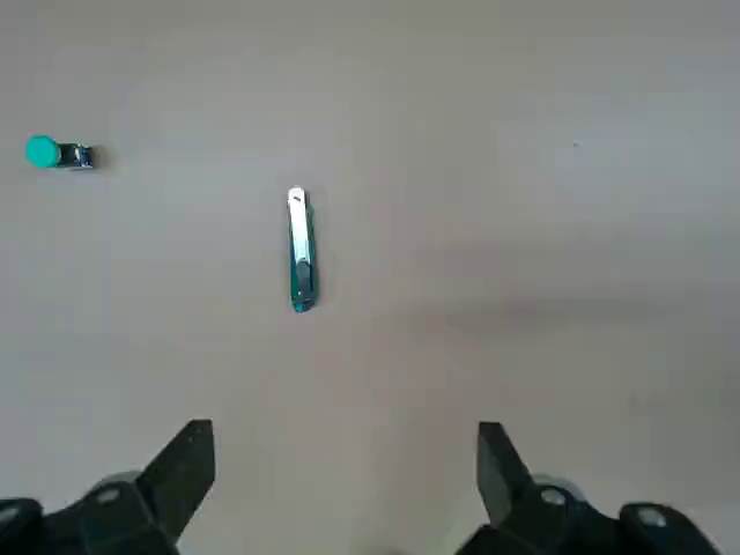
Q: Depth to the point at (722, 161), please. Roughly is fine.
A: 62 centimeters
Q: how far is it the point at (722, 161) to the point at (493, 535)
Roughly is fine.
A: 74 centimeters
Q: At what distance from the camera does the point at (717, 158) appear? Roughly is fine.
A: 62 centimeters
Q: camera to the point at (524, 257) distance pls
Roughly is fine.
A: 64 centimeters
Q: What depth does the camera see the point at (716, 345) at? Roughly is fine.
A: 66 centimeters
